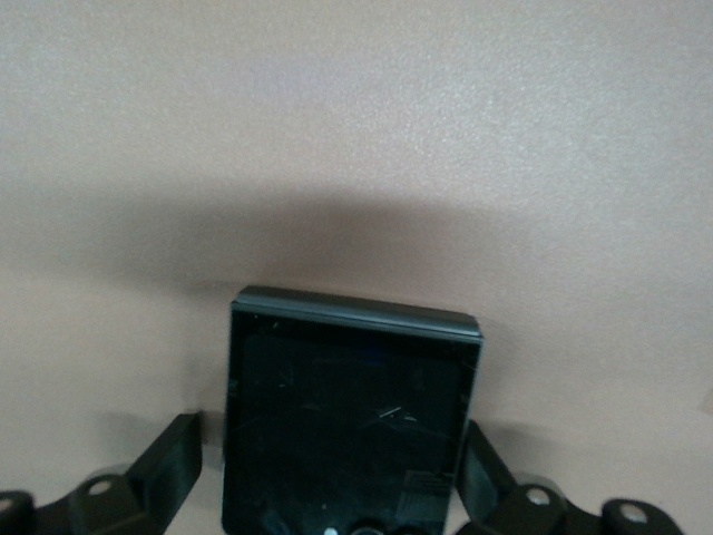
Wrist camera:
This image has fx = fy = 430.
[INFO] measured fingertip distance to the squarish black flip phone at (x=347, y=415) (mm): 40
